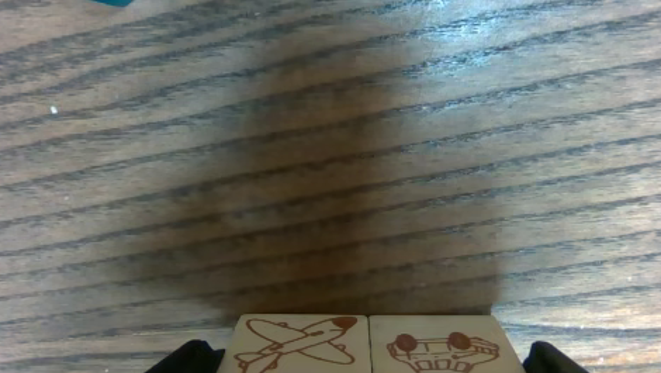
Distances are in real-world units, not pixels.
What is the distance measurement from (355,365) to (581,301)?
60 mm

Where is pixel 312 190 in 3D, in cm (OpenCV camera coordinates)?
(-0.4, 0.1, 10.3)

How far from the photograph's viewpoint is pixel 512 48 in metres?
0.093

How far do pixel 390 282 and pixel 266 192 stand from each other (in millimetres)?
36

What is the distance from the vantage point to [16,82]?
0.100 m

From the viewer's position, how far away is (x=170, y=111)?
100 millimetres

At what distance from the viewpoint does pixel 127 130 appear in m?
0.101

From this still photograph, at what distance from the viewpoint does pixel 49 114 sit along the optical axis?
3.99 inches

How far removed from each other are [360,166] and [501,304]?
0.048 m

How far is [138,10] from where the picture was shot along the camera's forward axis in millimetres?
95

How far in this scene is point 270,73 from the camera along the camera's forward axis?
0.318 ft

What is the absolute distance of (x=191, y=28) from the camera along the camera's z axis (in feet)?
0.314

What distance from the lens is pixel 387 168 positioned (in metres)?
0.101

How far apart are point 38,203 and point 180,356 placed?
2.01 inches

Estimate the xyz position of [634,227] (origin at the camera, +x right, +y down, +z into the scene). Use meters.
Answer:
(0.071, 0.009, 0.101)

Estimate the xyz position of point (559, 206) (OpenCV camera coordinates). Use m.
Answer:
(0.052, 0.004, 0.101)

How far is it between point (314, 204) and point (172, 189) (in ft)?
0.104

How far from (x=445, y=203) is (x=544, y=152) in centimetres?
2.4
